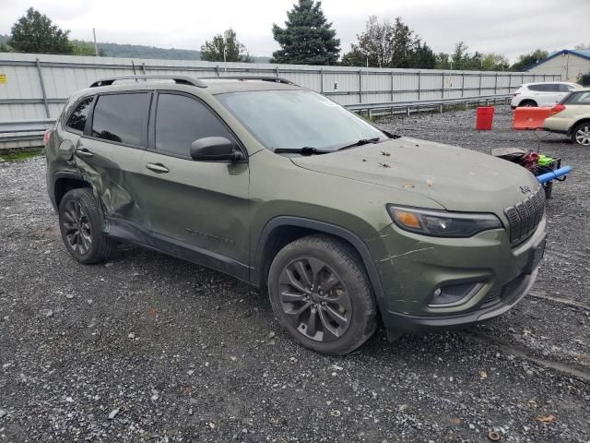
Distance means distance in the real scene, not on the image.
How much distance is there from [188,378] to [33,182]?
25.2 ft

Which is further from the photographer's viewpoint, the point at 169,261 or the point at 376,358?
the point at 169,261

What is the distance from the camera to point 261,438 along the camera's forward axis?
2.41 meters

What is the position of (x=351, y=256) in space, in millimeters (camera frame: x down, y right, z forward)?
(211, 345, 2805)

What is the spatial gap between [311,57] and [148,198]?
4052 cm

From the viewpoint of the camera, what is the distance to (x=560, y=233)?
540cm

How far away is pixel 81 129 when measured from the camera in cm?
454

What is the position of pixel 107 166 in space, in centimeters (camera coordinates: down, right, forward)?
(-49, -168, 413)

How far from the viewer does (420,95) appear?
2858cm

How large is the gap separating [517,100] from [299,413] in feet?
76.0

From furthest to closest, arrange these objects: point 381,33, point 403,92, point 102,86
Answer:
1. point 381,33
2. point 403,92
3. point 102,86

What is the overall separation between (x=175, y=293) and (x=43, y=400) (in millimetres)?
1517

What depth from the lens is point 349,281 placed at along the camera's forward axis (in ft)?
9.09

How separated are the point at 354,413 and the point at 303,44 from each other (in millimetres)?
42139

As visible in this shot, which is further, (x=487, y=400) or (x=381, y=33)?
(x=381, y=33)

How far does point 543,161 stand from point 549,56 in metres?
74.9

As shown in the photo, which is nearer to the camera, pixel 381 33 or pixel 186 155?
pixel 186 155

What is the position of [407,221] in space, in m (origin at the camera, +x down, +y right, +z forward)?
(0.00, 0.63, 2.55)

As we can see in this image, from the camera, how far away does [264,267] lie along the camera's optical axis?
3242 millimetres

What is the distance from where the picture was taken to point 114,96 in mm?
4285

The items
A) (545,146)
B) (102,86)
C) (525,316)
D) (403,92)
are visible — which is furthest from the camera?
(403,92)

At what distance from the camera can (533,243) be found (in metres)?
2.93

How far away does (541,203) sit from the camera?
10.5ft
